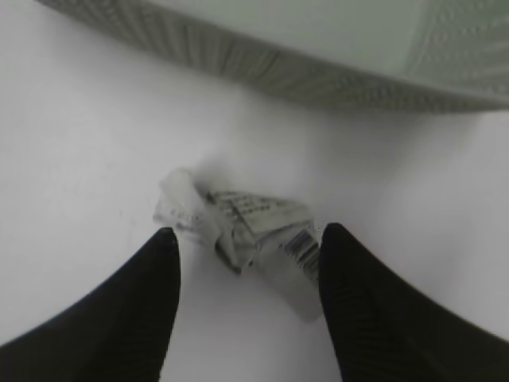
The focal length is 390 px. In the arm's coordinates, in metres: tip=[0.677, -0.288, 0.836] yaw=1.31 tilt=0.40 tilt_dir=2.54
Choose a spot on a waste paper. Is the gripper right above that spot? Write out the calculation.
Waste paper: at (238, 223)
Going straight down, the gripper lands at: (239, 239)
Offset right in the picture ≈ 0.001 m
Offset up in the picture ≈ 0.005 m
Picture right, in the arm's axes = (cos(yaw), sin(yaw)) = (cos(1.31), sin(1.31)) = (0.258, 0.966)
Picture up, in the arm's axes = (-sin(yaw), cos(yaw)) = (-0.966, 0.258)
Move = offset right · picture right + offset up · picture up = 0.001 · (0.258, 0.966) + 0.005 · (-0.966, 0.258) = (-0.005, 0.002) m
New position = tip + move = (0.677, -0.288) + (-0.005, 0.002) = (0.672, -0.286) m
Length of the move = √((-0.005)² + 0.002²) = 0.005 m
Lined up (within 0.02 m)? 0.005 < 0.02, so yes
